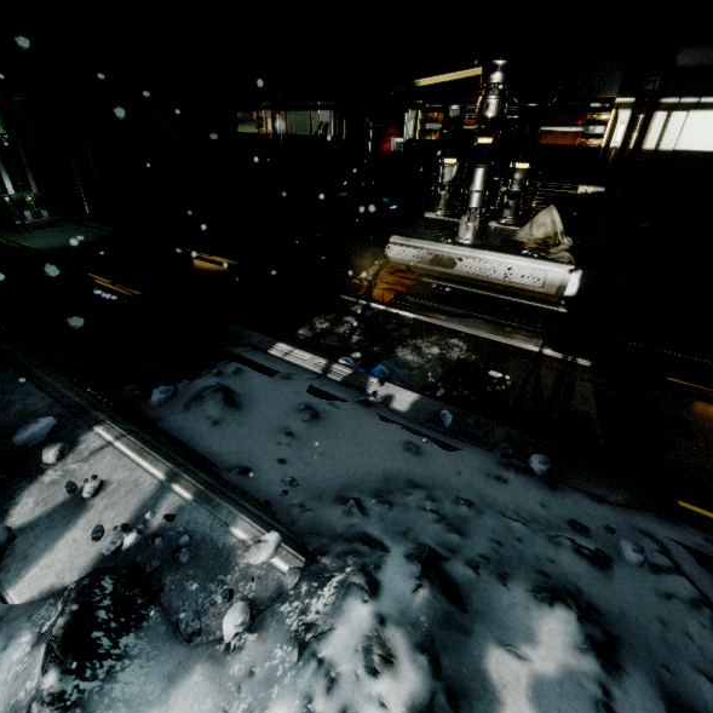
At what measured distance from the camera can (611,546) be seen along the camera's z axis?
2165mm

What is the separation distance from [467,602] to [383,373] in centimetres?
238

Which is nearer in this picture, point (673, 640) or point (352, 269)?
point (673, 640)

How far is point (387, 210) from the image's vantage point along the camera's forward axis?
8661 millimetres

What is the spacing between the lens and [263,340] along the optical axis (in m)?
4.12

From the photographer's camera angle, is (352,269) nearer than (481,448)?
No

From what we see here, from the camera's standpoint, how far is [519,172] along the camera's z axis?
18.2ft

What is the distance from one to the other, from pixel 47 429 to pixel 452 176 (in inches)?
239

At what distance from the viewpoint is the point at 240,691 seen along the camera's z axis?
1.18 m

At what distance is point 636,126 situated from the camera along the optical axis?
588 centimetres

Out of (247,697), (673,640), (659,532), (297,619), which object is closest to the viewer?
(247,697)

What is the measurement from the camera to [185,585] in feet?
5.05

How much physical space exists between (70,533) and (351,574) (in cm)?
130

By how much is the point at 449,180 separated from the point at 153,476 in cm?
594

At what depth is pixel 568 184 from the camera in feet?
21.6

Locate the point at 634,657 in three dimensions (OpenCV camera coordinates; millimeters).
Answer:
(1049, 1137, 1509)

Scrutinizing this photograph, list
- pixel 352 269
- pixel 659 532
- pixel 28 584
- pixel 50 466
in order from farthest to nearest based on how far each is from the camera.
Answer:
1. pixel 352 269
2. pixel 659 532
3. pixel 50 466
4. pixel 28 584

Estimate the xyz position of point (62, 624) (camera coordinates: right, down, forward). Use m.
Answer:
(-0.90, 0.82, 1.17)

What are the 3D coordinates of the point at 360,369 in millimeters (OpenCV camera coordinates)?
(31, 128, 3784)

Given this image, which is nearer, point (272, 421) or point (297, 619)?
point (297, 619)

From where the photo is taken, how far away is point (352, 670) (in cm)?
111

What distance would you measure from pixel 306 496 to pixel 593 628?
1.44m

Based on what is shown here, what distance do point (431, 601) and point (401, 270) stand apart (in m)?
5.18
